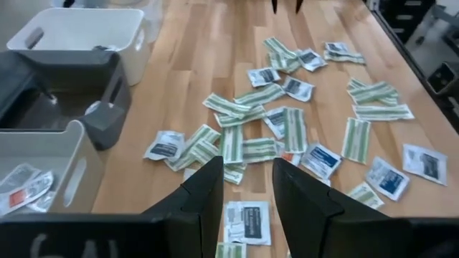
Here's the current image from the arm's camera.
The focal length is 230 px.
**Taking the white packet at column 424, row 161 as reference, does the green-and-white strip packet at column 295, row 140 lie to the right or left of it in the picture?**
left

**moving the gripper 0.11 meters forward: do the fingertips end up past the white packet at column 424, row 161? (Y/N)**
N

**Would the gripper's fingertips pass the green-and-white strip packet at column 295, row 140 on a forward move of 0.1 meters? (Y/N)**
N

